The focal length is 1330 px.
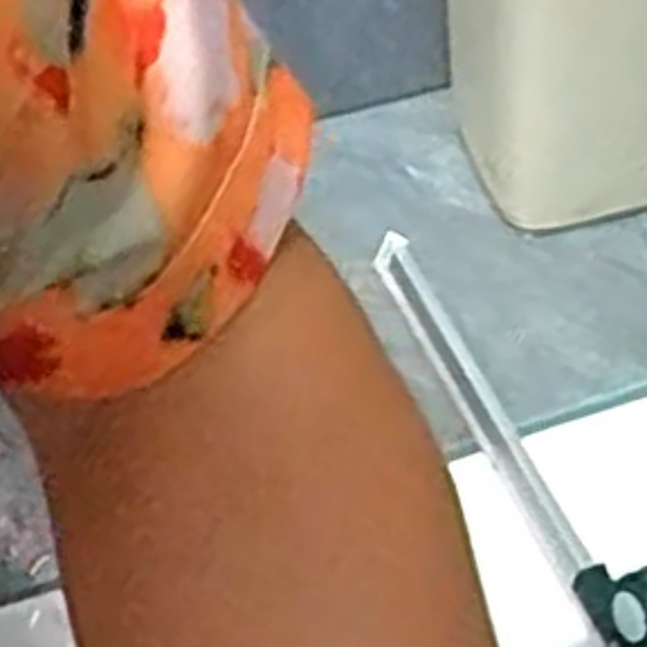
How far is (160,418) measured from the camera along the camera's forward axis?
310 mm

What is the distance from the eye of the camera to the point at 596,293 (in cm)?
71.9

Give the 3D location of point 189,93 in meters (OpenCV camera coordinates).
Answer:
(-0.027, -0.047, 0.269)

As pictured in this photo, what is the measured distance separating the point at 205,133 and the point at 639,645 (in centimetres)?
37.8

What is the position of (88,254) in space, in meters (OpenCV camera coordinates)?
(-0.045, -0.014, 0.262)

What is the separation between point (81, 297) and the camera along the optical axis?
27.0cm

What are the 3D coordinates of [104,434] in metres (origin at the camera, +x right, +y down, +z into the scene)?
(-0.050, 0.025, 0.316)

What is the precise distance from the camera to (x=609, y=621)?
22.94 inches

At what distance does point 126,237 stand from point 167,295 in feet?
0.066

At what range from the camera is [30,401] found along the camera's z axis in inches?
12.68

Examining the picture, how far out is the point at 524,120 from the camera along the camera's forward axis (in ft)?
2.324

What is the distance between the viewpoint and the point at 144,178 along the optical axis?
0.264 metres

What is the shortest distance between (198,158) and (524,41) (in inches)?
16.39

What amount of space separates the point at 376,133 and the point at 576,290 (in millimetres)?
162

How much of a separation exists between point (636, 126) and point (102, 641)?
469mm

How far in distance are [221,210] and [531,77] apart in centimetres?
43.1

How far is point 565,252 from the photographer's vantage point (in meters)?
0.733

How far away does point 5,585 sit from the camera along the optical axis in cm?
65.7
